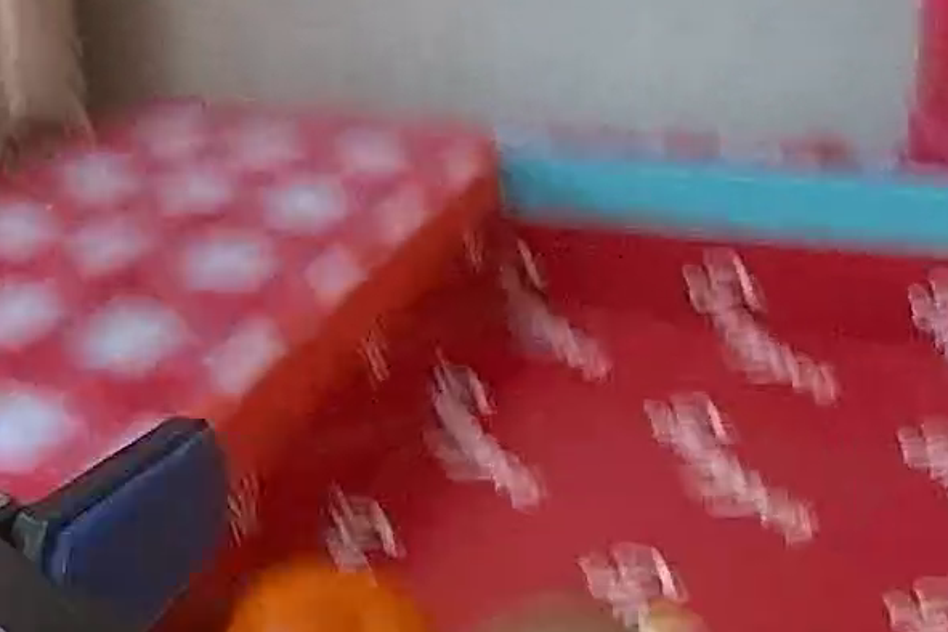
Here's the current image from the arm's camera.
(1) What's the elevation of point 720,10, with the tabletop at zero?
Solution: approximately 52 millimetres
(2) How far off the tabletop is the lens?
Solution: approximately 177 millimetres
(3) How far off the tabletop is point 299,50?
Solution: approximately 24 millimetres
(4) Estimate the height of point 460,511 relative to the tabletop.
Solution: approximately 0 millimetres
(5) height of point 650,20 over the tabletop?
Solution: approximately 45 millimetres
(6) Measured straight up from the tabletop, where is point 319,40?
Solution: approximately 30 millimetres
